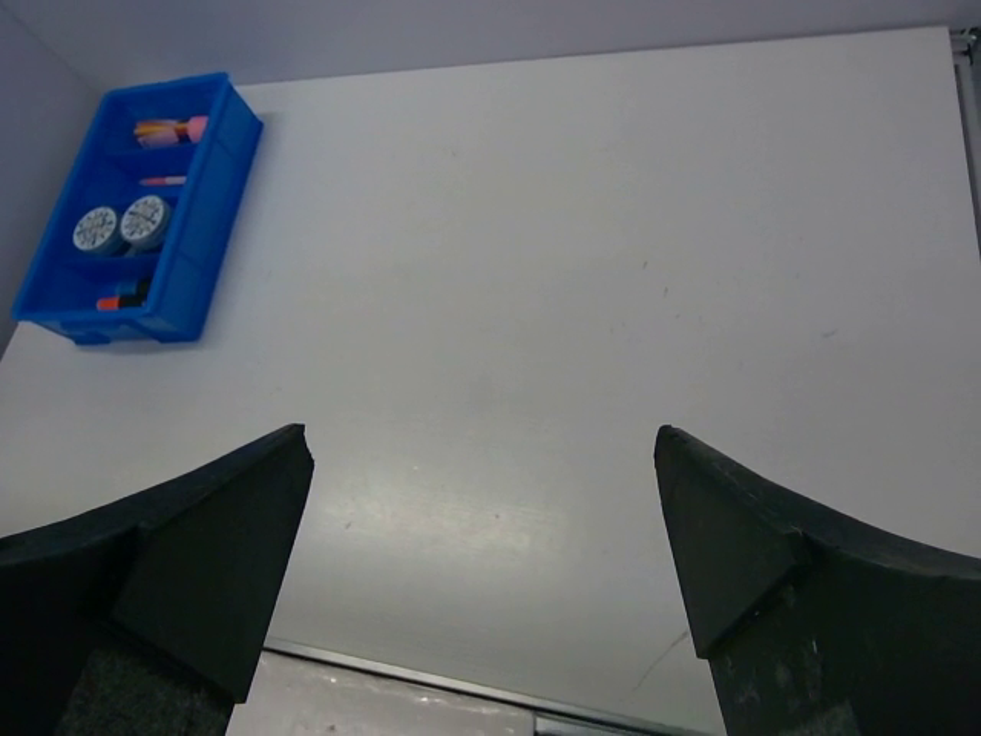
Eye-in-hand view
**Not the length, the width: how wide is the blue tray in cm? A rough figure will do. Return JSON.**
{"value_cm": 22}

**How long is the blue tray in cm? A rough figure will do. Return JSON.**
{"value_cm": 36}

**depth from camera for the blue tray
Answer in cm. A rough figure will do. Return JSON.**
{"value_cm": 74}

